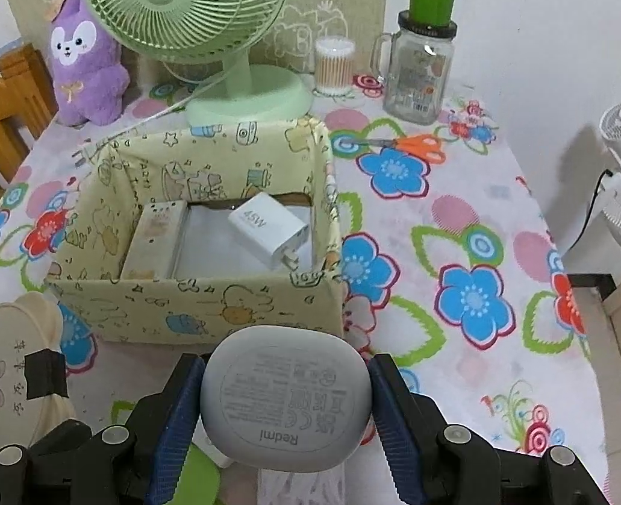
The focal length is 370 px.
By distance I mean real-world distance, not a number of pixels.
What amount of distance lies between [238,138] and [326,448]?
258 millimetres

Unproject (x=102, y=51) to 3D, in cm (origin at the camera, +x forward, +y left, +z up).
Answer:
(40.1, 28.2, 28.5)

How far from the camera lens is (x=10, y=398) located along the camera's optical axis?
9.4cm

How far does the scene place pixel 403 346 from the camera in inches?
11.14

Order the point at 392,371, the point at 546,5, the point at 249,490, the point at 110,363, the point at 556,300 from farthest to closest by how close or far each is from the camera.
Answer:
the point at 546,5 → the point at 556,300 → the point at 110,363 → the point at 249,490 → the point at 392,371

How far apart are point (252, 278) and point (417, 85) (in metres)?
0.341

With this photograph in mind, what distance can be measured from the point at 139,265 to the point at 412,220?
25.9cm

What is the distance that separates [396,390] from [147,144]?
11.33 inches

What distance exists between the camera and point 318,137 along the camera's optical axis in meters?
0.289

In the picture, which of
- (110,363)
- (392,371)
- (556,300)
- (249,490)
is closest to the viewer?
(392,371)

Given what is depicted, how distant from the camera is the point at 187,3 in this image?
0.854 ft

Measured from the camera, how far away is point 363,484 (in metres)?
0.221

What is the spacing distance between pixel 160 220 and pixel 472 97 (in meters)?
0.489

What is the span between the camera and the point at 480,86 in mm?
550

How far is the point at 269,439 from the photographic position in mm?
96

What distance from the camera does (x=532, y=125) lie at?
60.6 cm

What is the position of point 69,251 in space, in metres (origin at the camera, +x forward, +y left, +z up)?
(0.224, 0.170, 0.002)

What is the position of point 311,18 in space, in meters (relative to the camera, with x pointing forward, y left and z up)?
(0.468, -0.007, 0.345)

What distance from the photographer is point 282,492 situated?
0.666 ft

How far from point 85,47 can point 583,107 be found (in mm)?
870

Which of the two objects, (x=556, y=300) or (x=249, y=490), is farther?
(x=556, y=300)

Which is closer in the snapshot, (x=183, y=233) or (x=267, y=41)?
(x=183, y=233)

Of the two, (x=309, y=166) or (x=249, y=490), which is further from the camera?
(x=309, y=166)
